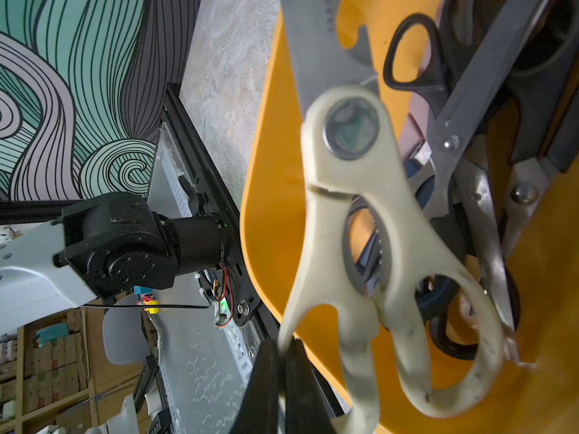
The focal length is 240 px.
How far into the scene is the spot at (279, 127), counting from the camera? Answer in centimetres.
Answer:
15.4 centimetres.
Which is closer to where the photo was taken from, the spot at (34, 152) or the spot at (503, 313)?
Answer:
The spot at (503, 313).
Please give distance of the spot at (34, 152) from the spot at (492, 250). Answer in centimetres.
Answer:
63.5 centimetres.
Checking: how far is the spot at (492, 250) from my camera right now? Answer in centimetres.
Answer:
10.7 centimetres.
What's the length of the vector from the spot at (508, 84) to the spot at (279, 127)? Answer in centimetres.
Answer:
10.6 centimetres.
